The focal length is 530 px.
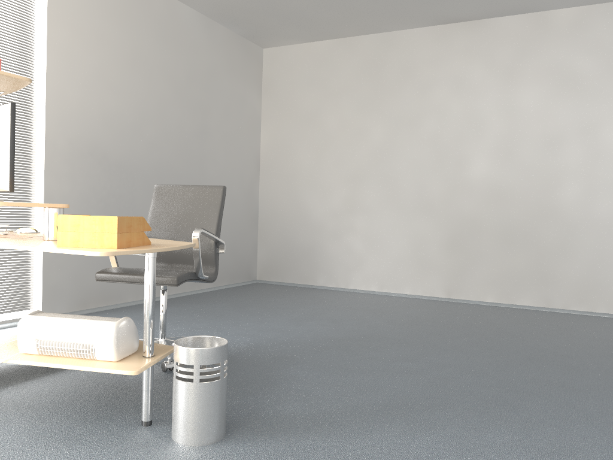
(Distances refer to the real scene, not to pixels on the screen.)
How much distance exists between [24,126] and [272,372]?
2.69m

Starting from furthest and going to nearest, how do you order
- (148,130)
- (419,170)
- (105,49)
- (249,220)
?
(249,220)
(419,170)
(148,130)
(105,49)

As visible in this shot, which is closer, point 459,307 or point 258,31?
point 459,307

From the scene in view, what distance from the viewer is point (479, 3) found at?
5161 millimetres

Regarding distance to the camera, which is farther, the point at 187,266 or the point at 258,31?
the point at 258,31

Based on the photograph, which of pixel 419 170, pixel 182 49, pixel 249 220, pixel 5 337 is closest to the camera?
pixel 5 337

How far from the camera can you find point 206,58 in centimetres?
577

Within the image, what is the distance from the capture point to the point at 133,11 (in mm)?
4796

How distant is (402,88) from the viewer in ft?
19.6

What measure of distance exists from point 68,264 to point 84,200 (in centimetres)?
54

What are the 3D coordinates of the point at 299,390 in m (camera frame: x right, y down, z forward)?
(-0.04, 0.80, 2.65)

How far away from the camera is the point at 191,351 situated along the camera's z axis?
1.97m

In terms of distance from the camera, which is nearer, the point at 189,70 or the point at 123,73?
the point at 123,73

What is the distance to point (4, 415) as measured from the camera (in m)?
2.21

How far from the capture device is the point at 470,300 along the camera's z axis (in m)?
5.65

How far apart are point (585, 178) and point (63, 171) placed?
4.74 metres

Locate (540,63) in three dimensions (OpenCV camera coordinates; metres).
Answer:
(2.35, -1.67, 5.32)

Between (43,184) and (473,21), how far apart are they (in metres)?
4.49

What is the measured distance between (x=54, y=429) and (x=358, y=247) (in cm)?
446

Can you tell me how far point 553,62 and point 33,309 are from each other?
5.24 m

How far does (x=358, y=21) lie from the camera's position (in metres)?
5.74

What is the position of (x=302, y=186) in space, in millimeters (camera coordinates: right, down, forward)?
(-55, -535, 6548)

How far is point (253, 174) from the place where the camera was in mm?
6693
